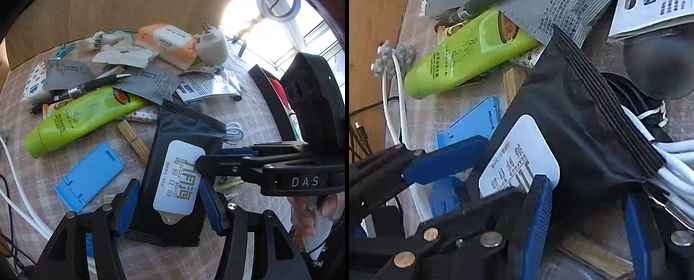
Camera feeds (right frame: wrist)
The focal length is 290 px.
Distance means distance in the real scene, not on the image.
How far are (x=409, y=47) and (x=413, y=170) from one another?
0.641ft

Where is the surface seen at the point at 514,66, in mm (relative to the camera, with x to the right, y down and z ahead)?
(-5, -45, 178)

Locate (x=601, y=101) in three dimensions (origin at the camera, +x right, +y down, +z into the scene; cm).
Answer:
(2.9, -1.4, 10.5)

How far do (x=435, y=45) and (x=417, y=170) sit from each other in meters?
0.160

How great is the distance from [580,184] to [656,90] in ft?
0.163

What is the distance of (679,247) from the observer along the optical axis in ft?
0.229

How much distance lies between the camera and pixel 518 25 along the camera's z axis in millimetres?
153

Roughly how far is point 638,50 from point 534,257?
8.8 centimetres

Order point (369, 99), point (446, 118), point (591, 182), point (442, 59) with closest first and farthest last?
1. point (591, 182)
2. point (442, 59)
3. point (446, 118)
4. point (369, 99)

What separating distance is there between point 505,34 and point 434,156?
0.083 m

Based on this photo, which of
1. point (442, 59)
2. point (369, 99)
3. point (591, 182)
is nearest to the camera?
point (591, 182)

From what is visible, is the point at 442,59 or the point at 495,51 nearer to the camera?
the point at 495,51

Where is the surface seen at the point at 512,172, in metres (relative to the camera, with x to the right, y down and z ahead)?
(-0.005, 0.016, 0.146)

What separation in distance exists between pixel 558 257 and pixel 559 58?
0.102 meters

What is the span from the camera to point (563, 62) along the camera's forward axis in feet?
0.399

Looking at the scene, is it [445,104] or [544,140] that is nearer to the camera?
[544,140]

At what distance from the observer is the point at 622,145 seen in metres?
0.098

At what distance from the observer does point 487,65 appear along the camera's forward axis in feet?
0.592

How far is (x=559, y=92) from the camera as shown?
4.79 inches

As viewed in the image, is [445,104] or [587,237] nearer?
[587,237]

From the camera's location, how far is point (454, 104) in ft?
0.772

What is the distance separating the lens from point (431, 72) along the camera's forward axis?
20.9 cm

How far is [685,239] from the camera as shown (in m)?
0.072
